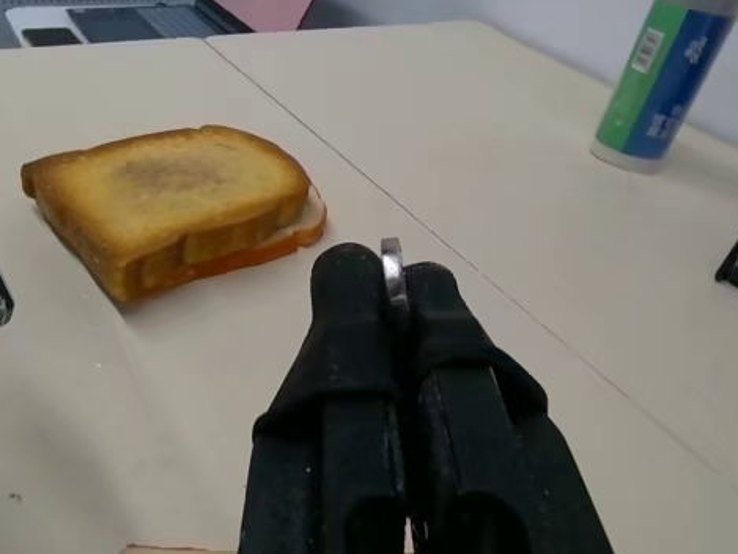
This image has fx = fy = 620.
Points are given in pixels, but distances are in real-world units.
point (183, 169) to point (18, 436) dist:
16.6 cm.
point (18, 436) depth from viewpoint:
22.3 cm.
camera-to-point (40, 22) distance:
95.1 cm.
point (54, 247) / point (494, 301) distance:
23.6 cm.
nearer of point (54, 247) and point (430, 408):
Point (430, 408).
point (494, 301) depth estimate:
34.6 cm.
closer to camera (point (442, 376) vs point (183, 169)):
Point (442, 376).
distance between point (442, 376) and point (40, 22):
111.7 cm.
